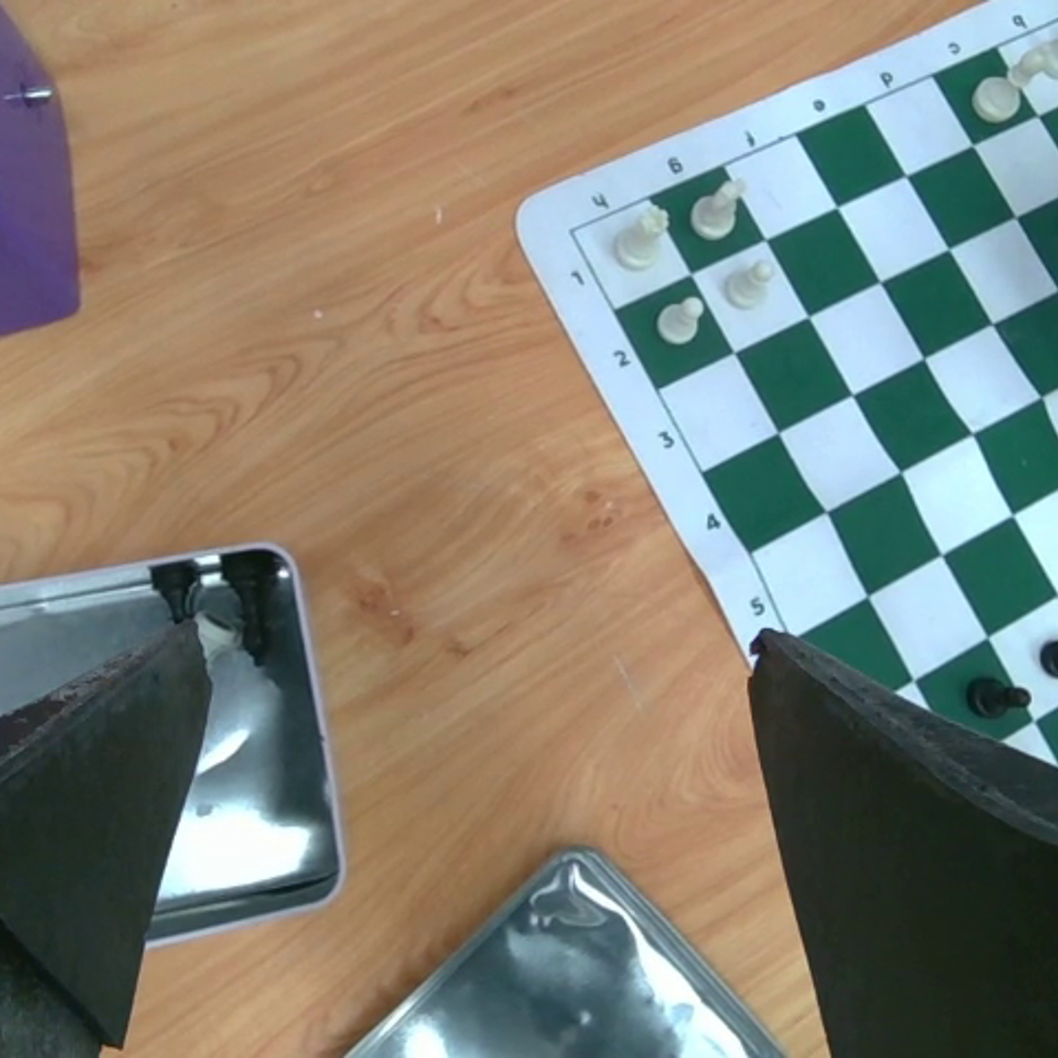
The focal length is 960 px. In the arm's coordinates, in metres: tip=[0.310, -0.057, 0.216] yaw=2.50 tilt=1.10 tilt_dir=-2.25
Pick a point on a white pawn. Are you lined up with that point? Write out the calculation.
White pawn: at (642, 241)
Where the gripper would land if lowered vertically: (436, 700)
Gap right in the picture ~ 0.077 m
Gap up in the picture ~ 0.181 m
Picture right, in the arm's axes = (cos(yaw), sin(yaw)) = (cos(2.50), sin(2.50)) = (-0.801, 0.598)
Picture up, in the arm's axes = (-sin(yaw), cos(yaw)) = (-0.598, -0.801)
Move = gap right * picture right + gap up * picture up = 0.077 * (-0.801, 0.598) + 0.181 * (-0.598, -0.801) = (-0.170, -0.099) m
Goal = tip + move = (0.310, -0.057) + (-0.170, -0.099) = (0.140, -0.156) m
Distance to move = sqrt((-0.170)**2 + (-0.099)**2) = 0.197 m
Lined up (within 0.02 m)? 0.197 >= 0.02, so no
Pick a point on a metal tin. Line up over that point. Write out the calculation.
Metal tin: at (576, 979)
Where the gripper would land if lowered vertically: (436, 700)
Gap right in the picture ~ 0.051 m
Gap up in the picture ~ -0.097 m
Picture right, in the arm's axes = (cos(yaw), sin(yaw)) = (cos(2.50), sin(2.50)) = (-0.801, 0.598)
Picture up, in the arm's axes = (-sin(yaw), cos(yaw)) = (-0.598, -0.801)
Move = gap right * picture right + gap up * picture up = 0.051 * (-0.801, 0.598) + (-0.097) * (-0.598, -0.801) = (0.017, 0.108) m
Goal = tip + move = (0.310, -0.057) + (0.017, 0.108) = (0.327, 0.051) m
Distance to move = sqrt(0.017**2 + 0.108**2) = 0.109 m
Lined up before the move (within 0.02 m)? 0.109 >= 0.02, so no
